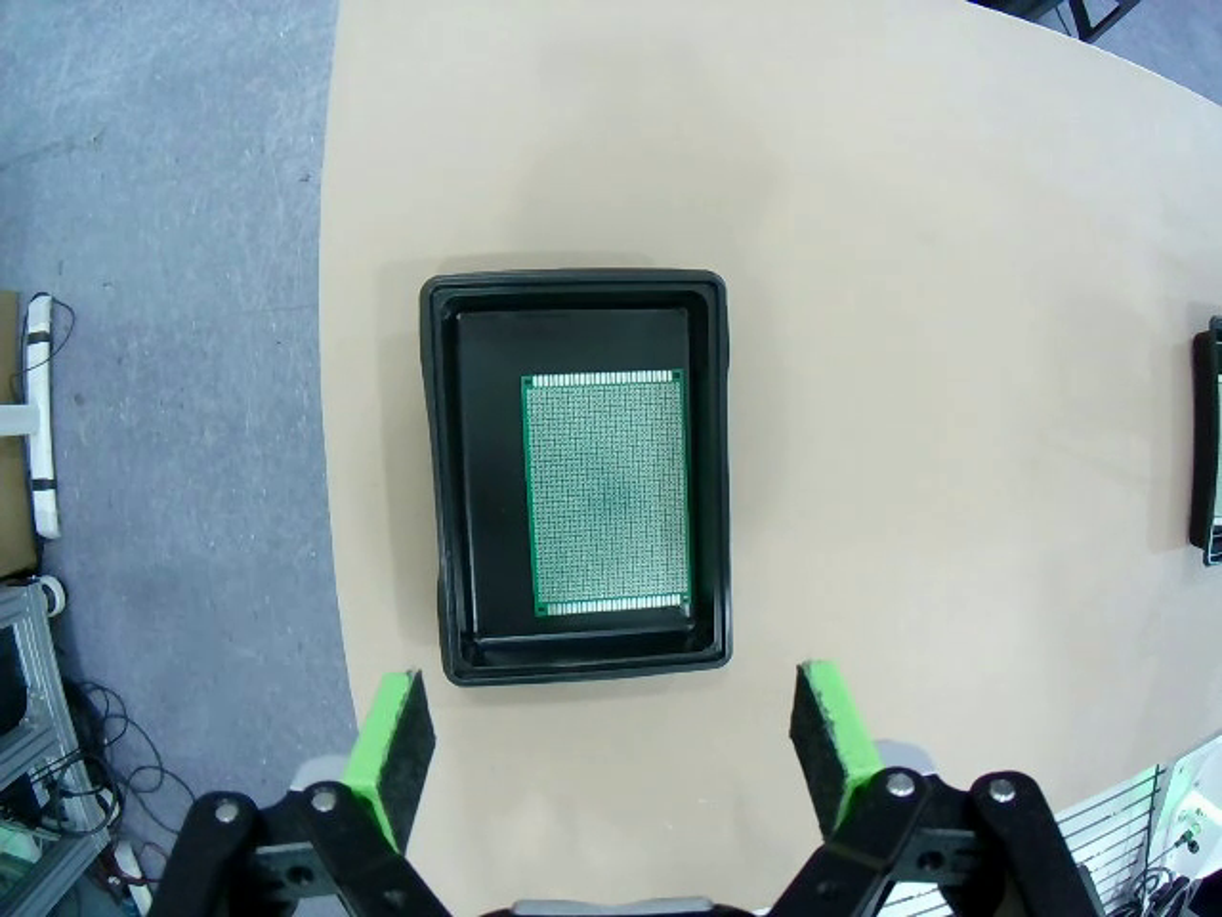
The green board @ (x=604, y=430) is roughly 7.9 cm across.
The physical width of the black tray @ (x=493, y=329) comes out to 13.4 cm.
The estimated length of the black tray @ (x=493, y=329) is 19.0 cm.
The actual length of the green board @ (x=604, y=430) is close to 11.9 cm.
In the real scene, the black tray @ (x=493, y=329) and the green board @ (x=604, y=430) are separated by 7.3 cm, point to point.
